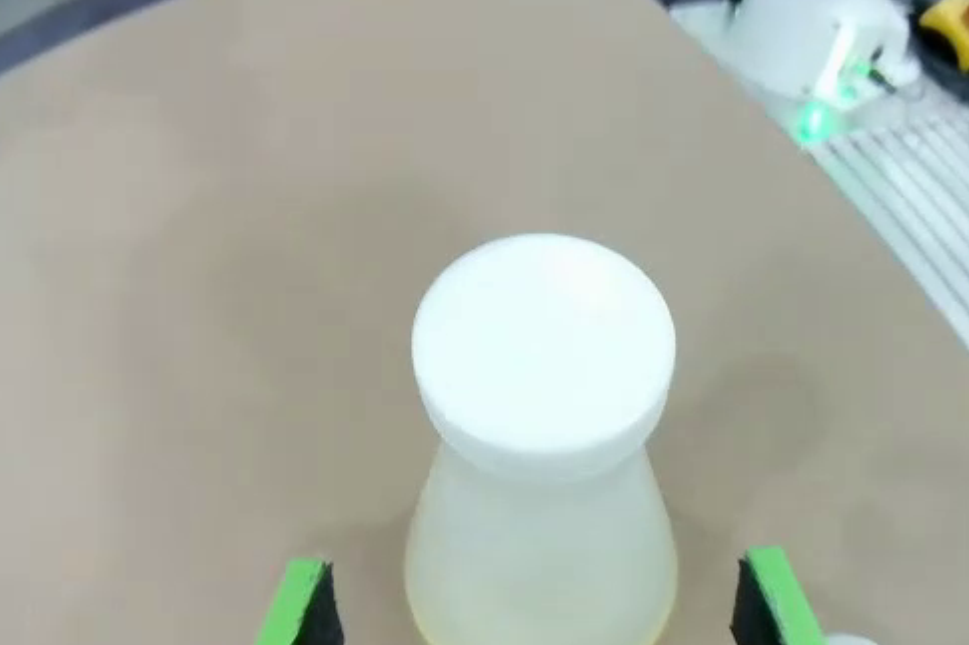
From this photo, how wide is the small white round cap seen at column 544, row 336? Write numbers in words.
Answer:
five centimetres
Estimate the camera's range to the small white round cap seen at column 544, row 336. Write numbers in words.
Answer:
thirteen centimetres
